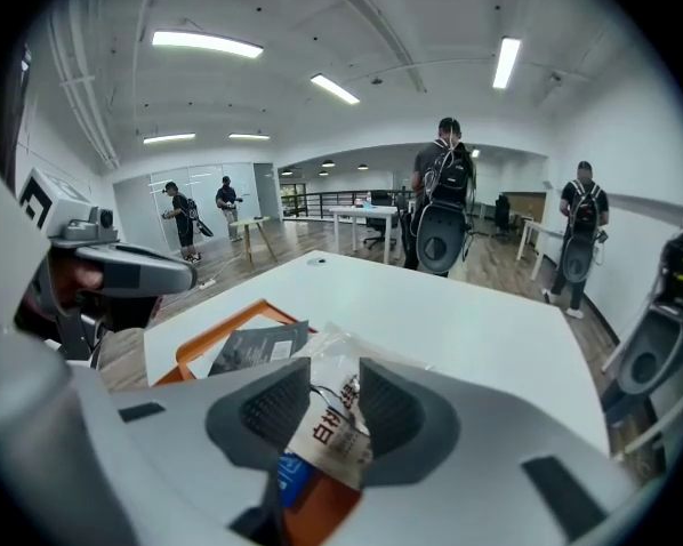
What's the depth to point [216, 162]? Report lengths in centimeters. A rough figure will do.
386
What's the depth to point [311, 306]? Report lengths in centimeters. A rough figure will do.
35
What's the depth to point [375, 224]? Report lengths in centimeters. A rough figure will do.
279
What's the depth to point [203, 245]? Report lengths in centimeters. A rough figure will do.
407
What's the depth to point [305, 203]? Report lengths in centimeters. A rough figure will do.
539
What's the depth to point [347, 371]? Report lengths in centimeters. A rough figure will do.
11
